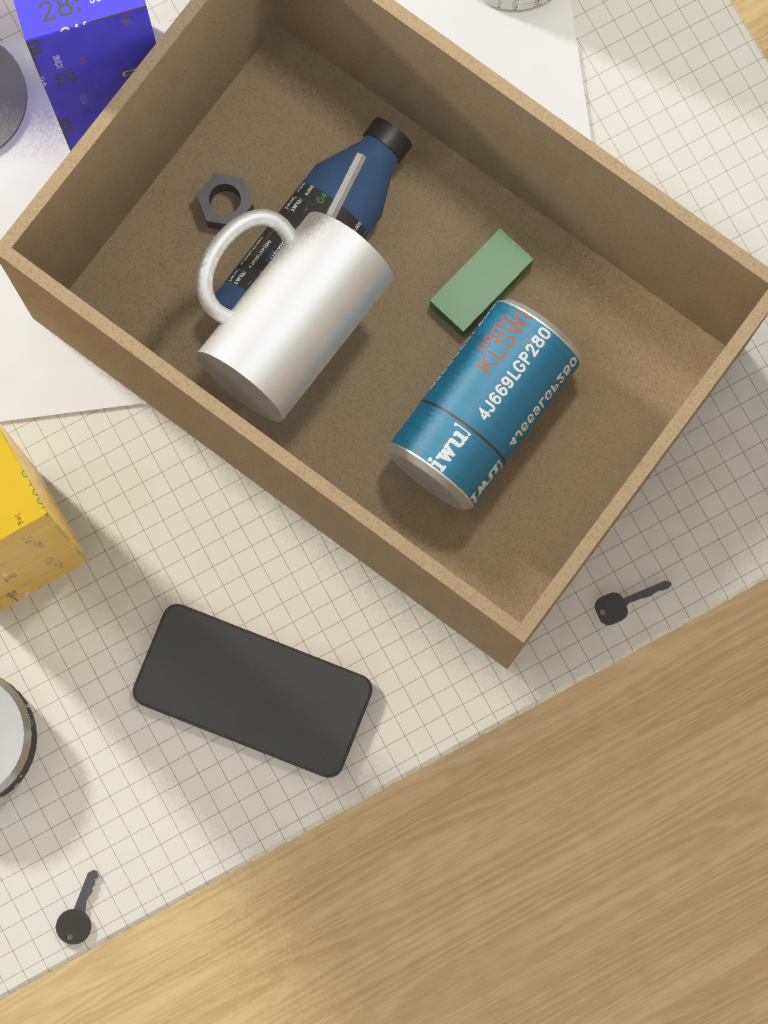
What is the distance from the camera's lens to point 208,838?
5.014ft

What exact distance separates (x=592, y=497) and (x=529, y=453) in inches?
1.93

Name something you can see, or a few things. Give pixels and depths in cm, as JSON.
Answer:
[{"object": "key", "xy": [77, 915], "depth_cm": 151.7}]

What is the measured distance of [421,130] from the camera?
159.3 centimetres

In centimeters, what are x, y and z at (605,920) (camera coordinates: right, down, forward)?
(19.3, 35.5, 212.3)

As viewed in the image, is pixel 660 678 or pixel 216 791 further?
pixel 660 678

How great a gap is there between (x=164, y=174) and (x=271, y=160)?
0.070 metres

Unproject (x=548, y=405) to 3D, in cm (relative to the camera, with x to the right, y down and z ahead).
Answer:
(10.3, -6.7, 152.9)

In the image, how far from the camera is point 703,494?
61.54 inches

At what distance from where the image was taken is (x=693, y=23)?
161.1 cm

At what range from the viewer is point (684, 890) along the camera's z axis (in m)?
2.128

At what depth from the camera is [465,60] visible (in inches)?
56.18

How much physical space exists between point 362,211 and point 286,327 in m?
0.123

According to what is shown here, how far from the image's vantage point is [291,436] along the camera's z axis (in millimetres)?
1562

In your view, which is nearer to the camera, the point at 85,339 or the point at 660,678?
the point at 85,339

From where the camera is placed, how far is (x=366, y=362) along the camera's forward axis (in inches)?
61.80

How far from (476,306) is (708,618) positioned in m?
0.686

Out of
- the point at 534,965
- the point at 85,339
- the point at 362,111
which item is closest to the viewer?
the point at 85,339
